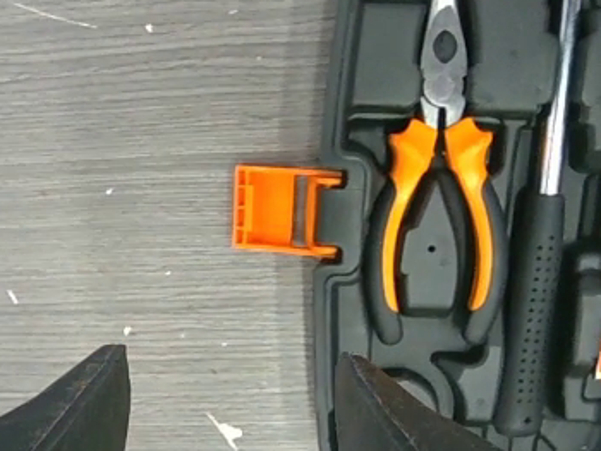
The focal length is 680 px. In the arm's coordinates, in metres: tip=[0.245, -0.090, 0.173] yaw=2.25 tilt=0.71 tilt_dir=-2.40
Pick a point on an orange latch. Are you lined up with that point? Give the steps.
Orange latch: pixel (270, 223)
Spot straight below the gripper: (252, 264)
Gap right in the image ≈ 0.009 m
Gap up in the image ≈ 0.019 m
Image right, in the arm's axes = (cos(yaw), sin(yaw)) = (cos(2.25), sin(2.25)) = (-0.628, 0.778)
Image up, in the arm's axes = (-sin(yaw), cos(yaw)) = (-0.778, -0.628)
Move = gap right * image right + gap up * image up = 0.009 * (-0.628, 0.778) + 0.019 * (-0.778, -0.628) = (-0.020, -0.005) m
Goal = tip + move = (0.245, -0.090) + (-0.020, -0.005) = (0.225, -0.095) m
Distance to move = sqrt((-0.020)^2 + (-0.005)^2) = 0.021 m
Lined up (within 0.02 m)? 0.021 >= 0.02, so no
